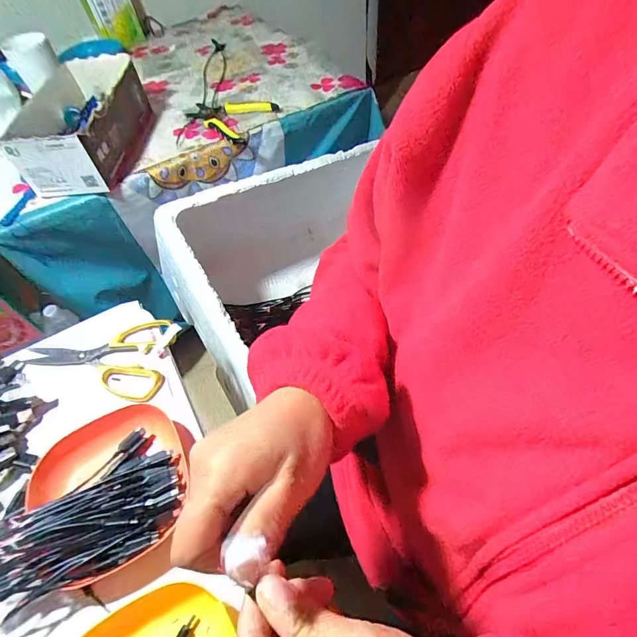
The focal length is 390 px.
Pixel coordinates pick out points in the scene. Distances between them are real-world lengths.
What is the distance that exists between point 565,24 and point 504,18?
34 millimetres

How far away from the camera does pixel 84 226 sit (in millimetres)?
633

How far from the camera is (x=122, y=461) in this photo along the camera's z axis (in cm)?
37.7

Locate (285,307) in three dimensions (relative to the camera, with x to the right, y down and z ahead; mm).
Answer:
(-59, -19, 690)

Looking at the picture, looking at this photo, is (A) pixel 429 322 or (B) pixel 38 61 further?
(B) pixel 38 61

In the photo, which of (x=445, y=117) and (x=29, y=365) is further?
(x=29, y=365)

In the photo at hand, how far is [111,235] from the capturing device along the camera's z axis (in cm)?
67.4

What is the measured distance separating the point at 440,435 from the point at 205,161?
1.946 ft

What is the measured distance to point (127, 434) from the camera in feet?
1.284

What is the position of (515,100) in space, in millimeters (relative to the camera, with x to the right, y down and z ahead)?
(102, -113, 202)

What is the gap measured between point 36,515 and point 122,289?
51.1 cm

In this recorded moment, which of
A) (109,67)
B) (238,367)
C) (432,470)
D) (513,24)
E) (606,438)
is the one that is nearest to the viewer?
(606,438)

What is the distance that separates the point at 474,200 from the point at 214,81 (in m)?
0.749

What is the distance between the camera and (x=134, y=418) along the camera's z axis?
391mm

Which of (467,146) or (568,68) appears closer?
(568,68)

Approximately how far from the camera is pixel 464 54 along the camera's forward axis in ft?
0.706

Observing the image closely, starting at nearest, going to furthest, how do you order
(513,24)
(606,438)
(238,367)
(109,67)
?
(606,438)
(513,24)
(238,367)
(109,67)

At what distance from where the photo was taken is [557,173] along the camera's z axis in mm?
181

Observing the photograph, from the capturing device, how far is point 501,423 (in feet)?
0.714

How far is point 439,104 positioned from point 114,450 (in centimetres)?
40.2

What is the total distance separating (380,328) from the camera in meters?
0.312

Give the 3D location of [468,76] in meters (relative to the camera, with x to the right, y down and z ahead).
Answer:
(0.084, -0.136, 0.218)

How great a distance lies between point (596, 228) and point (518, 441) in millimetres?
115
